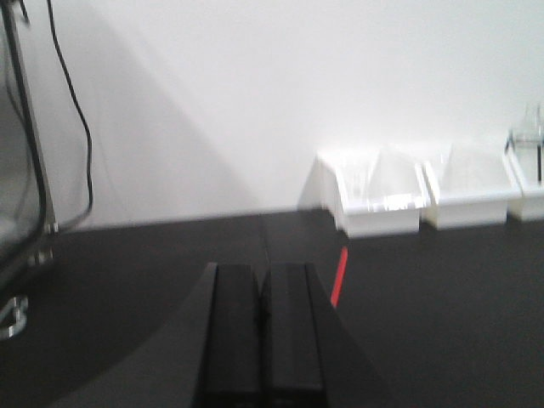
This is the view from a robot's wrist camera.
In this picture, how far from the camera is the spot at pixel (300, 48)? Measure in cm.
88.0 centimetres from the camera.
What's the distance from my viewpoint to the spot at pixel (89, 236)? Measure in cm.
Close to 87.2 centimetres.
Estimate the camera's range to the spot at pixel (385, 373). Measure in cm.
That's 40.8 centimetres.
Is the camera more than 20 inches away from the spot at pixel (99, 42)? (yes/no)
yes
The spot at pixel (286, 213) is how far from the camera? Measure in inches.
36.0 inches or so.
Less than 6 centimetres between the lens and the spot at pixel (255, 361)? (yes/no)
no
